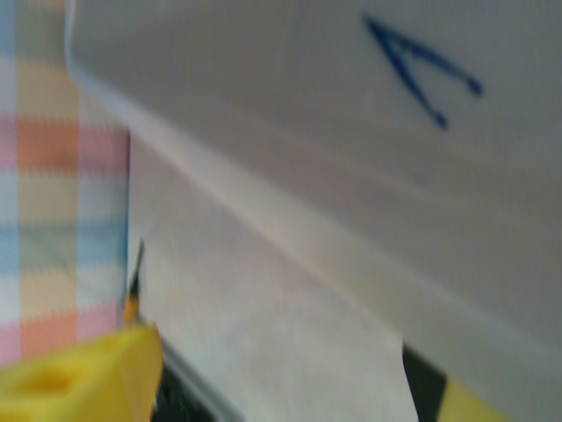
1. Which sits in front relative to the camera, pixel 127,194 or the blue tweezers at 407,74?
The blue tweezers at 407,74.
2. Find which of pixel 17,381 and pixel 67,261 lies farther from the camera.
Pixel 67,261.
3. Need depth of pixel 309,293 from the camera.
31.0 cm.
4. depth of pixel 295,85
30.8 cm.
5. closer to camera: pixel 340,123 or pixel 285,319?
Pixel 340,123.
